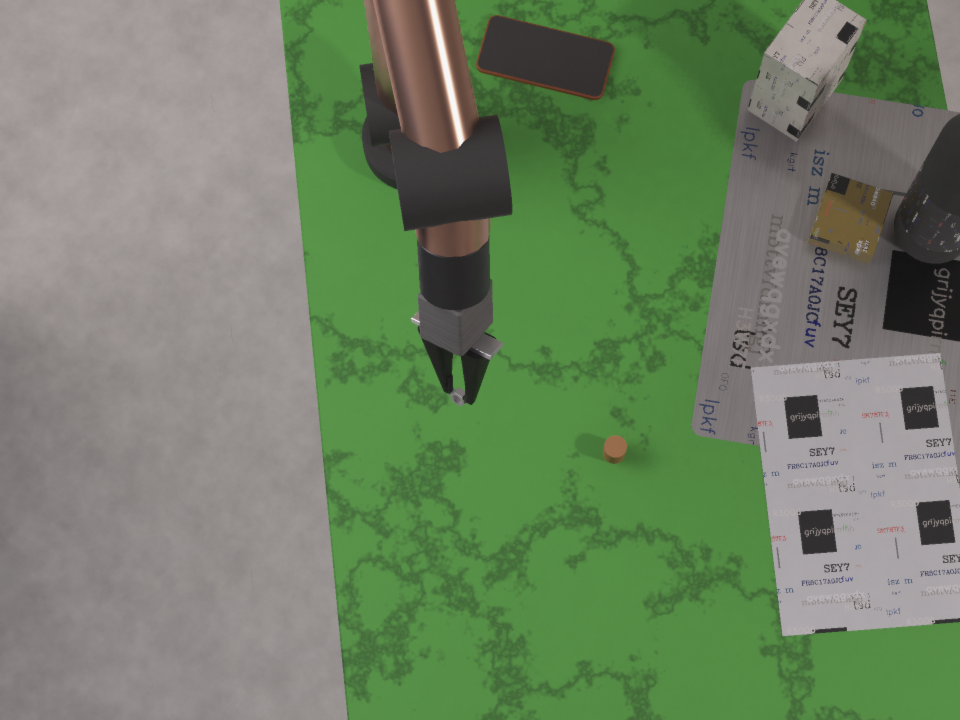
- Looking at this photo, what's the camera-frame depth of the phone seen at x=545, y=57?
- Approximately 2.31 m.
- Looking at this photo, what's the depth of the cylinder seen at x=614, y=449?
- Approximately 2.16 m.
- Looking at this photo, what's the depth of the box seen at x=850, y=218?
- Approximately 2.24 m.
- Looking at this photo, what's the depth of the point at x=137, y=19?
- Approximately 3.26 m.
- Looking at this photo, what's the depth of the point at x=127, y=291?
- Approximately 3.13 m.
